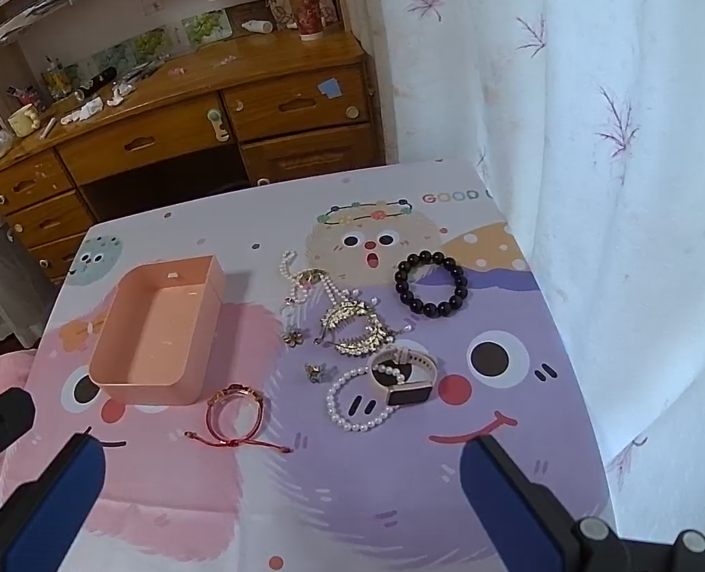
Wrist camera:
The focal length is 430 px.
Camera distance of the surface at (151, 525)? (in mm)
318

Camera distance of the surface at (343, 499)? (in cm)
33.1

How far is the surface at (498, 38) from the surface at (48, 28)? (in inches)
60.1

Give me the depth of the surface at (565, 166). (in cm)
32.8

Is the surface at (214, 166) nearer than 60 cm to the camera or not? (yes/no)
no

